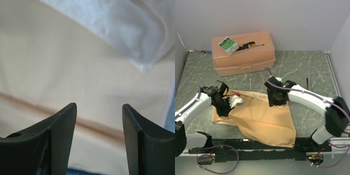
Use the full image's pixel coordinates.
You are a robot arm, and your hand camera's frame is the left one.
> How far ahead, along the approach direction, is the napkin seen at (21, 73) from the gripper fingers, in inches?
3.1 in
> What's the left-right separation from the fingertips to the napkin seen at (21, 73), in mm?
115 mm left
